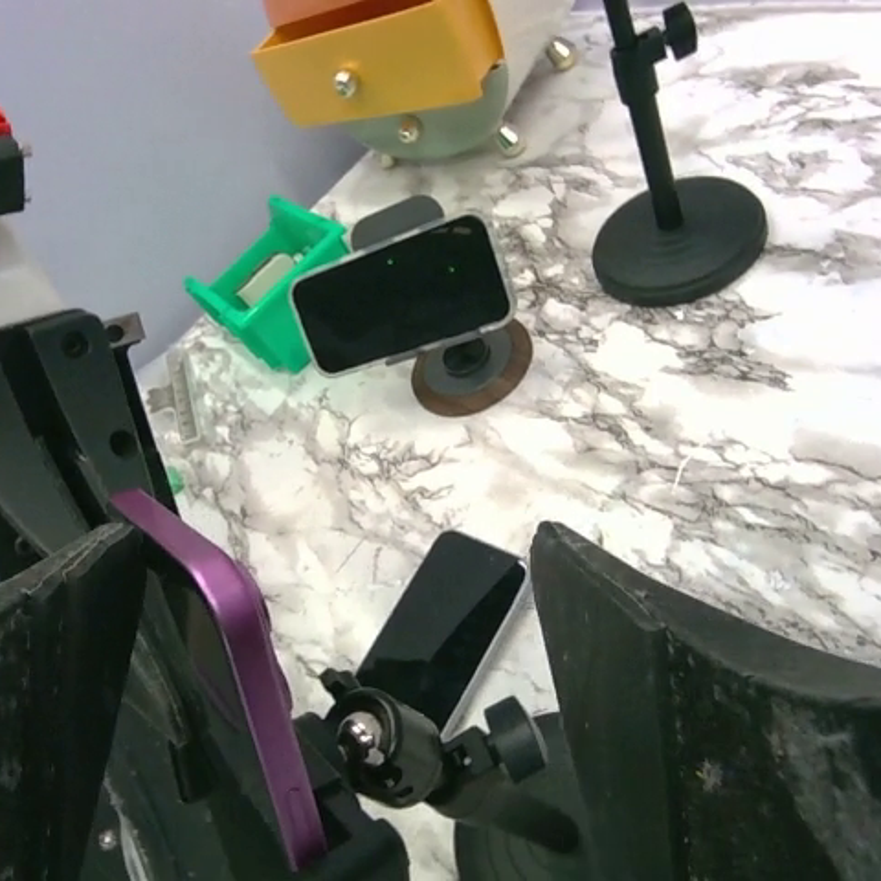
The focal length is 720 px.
1. Give the depth of the black round-based phone stand @ (x=490, y=854) relative to the camera. (Unit: inches)
13.4 in
2. How much space is there between your fingertips and the purple-cased smartphone? (Unit: inches)
1.5 in
3. Say whether the black round-based phone stand @ (x=490, y=854) is left of the gripper. Return a boolean.
False
